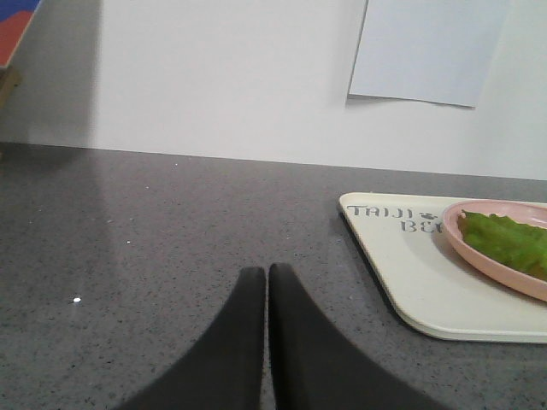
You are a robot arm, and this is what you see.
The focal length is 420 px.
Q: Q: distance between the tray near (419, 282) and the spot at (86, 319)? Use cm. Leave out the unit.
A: 26.5
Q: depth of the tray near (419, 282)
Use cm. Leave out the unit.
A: 36.6
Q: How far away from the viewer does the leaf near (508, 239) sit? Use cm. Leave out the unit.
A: 41.4
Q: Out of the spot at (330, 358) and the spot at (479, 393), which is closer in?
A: spot at (330, 358)
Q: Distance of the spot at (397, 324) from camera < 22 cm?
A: No
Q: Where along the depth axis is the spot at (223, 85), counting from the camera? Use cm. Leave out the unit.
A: 66.5
